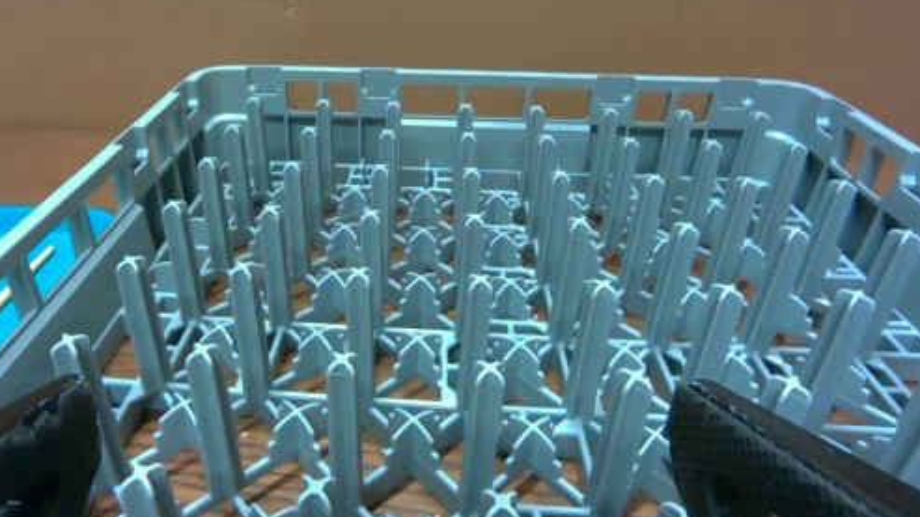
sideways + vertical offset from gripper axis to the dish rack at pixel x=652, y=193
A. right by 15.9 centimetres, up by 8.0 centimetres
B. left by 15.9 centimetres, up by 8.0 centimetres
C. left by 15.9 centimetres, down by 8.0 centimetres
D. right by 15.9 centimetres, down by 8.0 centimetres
D.
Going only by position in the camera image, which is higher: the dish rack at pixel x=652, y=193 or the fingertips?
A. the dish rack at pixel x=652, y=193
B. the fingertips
A.
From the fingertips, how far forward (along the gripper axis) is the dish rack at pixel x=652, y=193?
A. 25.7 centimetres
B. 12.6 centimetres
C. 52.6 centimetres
A.
